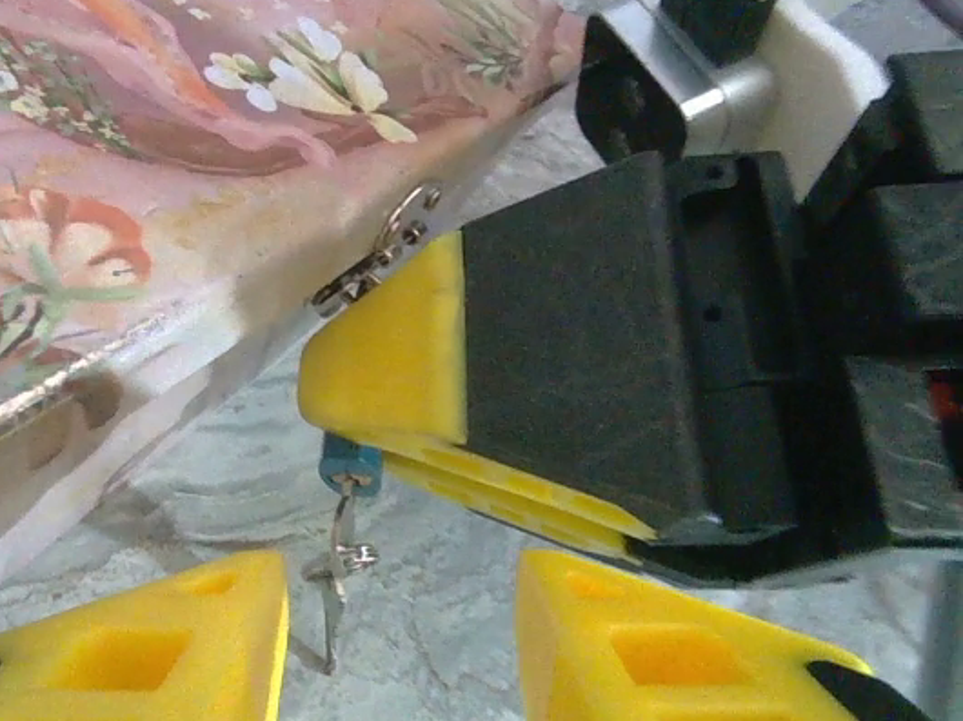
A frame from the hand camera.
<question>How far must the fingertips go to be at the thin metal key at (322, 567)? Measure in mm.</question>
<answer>roughly 77 mm</answer>
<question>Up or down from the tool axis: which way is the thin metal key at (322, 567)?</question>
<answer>down</answer>
